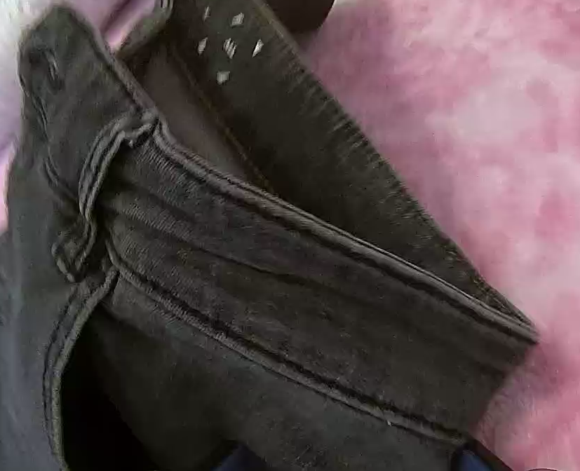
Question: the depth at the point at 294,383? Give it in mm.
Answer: Approximately 119mm.

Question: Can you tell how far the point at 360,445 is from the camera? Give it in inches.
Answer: It's roughly 4.6in from the lens.

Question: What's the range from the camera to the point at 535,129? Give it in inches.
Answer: Looks like 7.9in.

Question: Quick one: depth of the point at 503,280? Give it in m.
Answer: Roughly 0.171m.

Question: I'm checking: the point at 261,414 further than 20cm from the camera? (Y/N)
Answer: N.

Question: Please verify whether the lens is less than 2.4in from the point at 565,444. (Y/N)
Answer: N.

